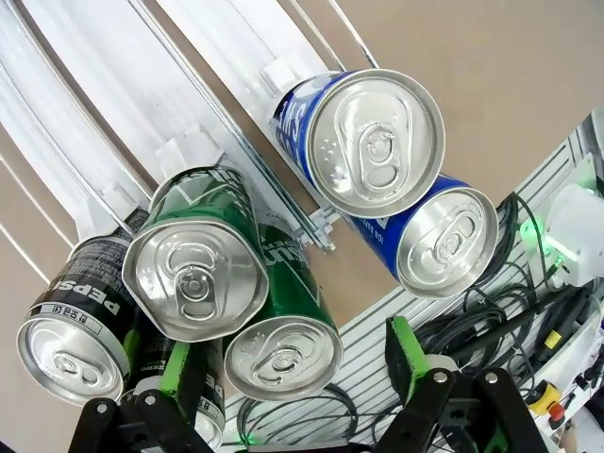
Question: Could you figure out which of the surface at (123, 92) and the surface at (195, 328) is farther away?
Answer: surface at (123, 92)

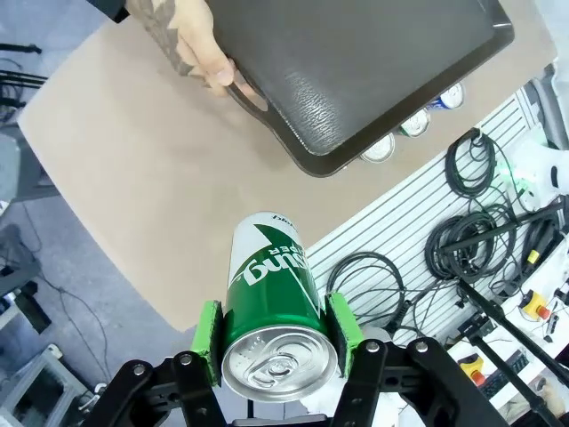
Question: Could you figure out which of the surface at (148, 170) and the surface at (112, 284) is farther away?
Answer: surface at (112, 284)

